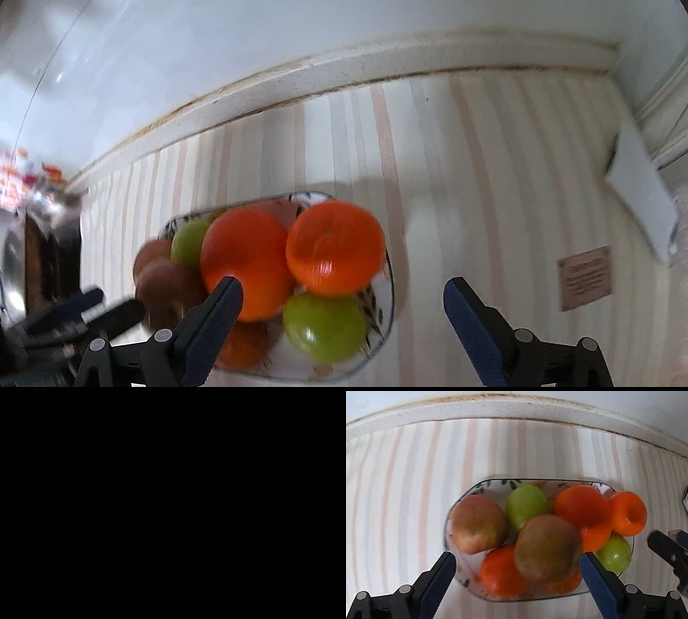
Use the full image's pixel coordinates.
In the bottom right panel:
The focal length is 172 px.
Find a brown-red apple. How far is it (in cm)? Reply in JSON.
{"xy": [547, 547], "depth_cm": 12.8}
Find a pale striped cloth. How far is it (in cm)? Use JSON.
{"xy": [384, 497], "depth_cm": 22.2}
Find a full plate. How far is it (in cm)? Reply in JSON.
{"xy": [473, 571], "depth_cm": 20.6}
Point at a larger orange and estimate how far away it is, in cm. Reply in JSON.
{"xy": [583, 513], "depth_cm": 16.8}
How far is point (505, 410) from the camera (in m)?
0.247
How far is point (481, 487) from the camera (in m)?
0.216
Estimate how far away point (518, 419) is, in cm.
26.7
